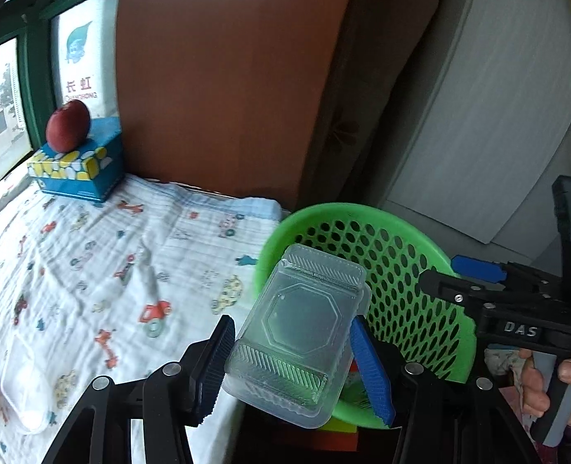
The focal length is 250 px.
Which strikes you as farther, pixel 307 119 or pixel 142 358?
pixel 307 119

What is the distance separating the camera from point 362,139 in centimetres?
59.6

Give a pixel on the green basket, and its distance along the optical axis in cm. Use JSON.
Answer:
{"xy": [411, 240], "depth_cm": 32.9}

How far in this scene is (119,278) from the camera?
0.844 feet

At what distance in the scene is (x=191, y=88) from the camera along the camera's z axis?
0.889ft

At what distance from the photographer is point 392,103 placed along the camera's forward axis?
23.16 inches

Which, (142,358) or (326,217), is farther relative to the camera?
(326,217)

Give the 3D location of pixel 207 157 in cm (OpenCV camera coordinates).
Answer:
(-11.0, -10.8, 34.1)

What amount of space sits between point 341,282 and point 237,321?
0.143m

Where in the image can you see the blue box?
[79, 170]

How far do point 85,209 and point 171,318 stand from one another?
0.267 meters

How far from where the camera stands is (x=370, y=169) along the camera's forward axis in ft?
2.379

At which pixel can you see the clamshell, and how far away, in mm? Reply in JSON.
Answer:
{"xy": [304, 331], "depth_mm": 116}

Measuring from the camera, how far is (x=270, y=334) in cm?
11.3

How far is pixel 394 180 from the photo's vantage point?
0.551m

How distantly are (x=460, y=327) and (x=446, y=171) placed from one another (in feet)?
1.269

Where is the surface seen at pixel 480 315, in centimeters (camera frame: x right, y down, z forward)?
(11.0, 4.4, 10.6)

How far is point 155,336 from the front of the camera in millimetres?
218

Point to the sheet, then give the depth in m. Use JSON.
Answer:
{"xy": [97, 240], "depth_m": 0.290}

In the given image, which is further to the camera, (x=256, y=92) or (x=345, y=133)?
(x=345, y=133)

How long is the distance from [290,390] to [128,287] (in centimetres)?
24.3
